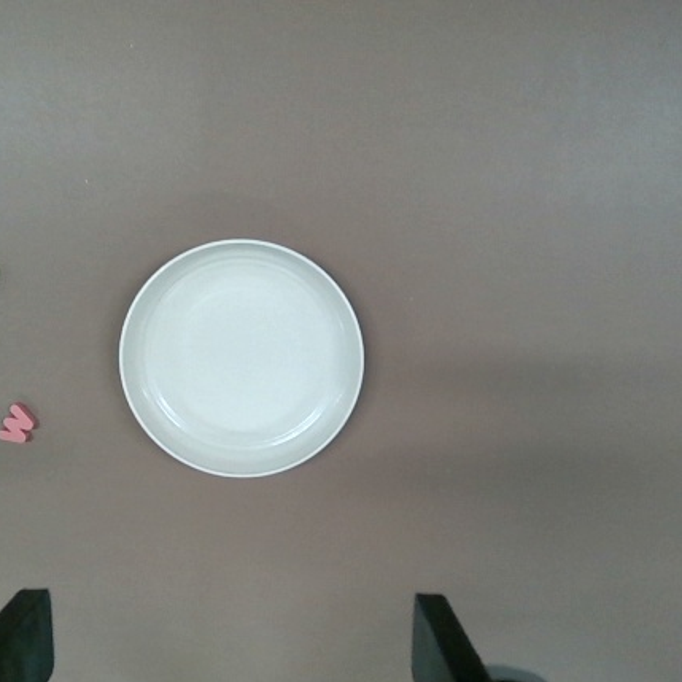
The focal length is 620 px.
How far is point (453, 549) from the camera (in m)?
0.57
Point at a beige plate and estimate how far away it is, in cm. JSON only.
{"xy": [242, 356], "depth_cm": 51.9}
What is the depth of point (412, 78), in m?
0.47
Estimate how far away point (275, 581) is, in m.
0.58
